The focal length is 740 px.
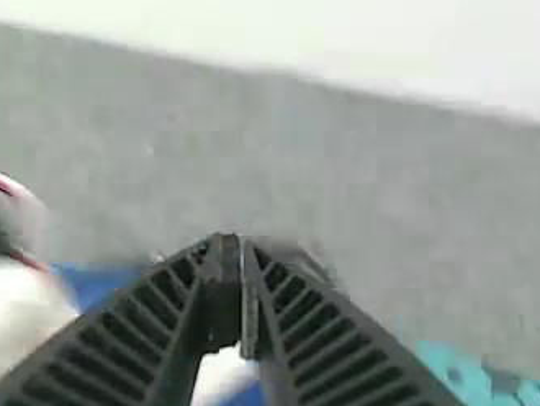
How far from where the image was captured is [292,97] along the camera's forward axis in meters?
0.579

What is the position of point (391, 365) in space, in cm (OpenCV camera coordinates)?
(1.6, 2.1, 9.8)

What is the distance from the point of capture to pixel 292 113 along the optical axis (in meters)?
0.563

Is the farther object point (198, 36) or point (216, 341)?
point (198, 36)

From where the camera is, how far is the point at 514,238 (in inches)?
20.53

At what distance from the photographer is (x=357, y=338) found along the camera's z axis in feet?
0.342

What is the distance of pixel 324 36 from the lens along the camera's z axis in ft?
1.869

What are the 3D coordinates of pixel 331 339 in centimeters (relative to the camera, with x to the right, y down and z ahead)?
(0.9, 1.9, 10.7)

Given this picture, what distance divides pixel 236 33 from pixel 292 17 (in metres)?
0.046

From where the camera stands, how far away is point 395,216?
0.509 m

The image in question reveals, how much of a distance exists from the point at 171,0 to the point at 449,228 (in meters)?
0.264

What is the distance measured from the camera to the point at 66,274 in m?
0.411

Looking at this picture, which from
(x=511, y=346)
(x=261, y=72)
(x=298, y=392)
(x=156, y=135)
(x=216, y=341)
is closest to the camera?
(x=298, y=392)

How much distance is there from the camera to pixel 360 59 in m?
0.586

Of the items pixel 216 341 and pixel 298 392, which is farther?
pixel 216 341

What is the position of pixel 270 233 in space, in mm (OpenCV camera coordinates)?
(1, 19, 471)

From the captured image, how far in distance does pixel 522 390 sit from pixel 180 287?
332 mm

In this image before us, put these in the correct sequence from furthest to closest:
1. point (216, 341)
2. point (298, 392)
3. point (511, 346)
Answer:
point (511, 346) > point (216, 341) > point (298, 392)

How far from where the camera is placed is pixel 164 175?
19.12 inches

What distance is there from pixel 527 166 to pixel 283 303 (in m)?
0.510

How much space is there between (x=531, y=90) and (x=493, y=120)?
0.128 feet

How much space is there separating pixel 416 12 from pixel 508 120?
14.0cm
